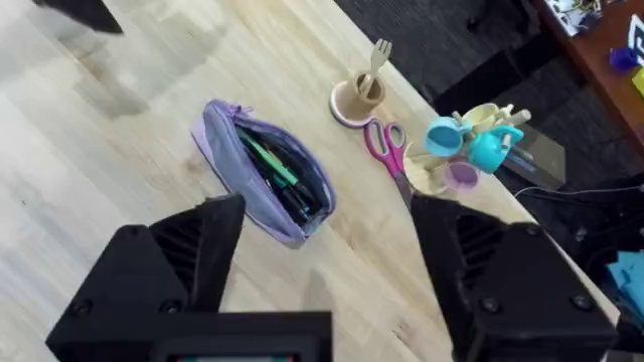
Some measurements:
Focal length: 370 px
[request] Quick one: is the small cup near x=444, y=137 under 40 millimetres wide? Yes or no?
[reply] No
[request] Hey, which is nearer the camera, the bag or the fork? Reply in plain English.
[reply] Of the bag and the fork, the shallower in depth is the bag.
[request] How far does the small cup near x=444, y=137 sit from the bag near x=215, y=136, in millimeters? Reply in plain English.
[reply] The small cup near x=444, y=137 lies at a distance from the bag near x=215, y=136 of about 328 millimetres.
